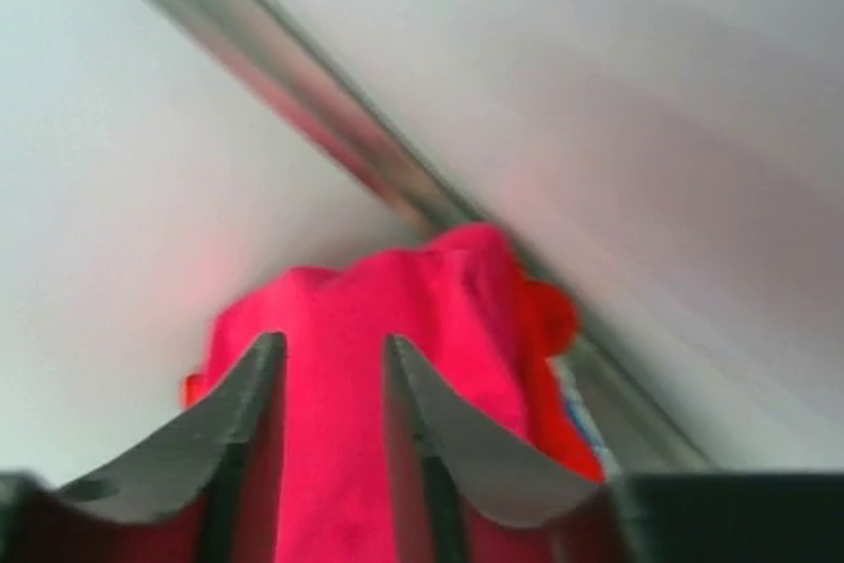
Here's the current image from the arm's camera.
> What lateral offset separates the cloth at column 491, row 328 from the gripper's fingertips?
right: 7.0 centimetres
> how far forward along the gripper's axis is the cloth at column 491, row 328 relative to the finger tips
10.8 centimetres
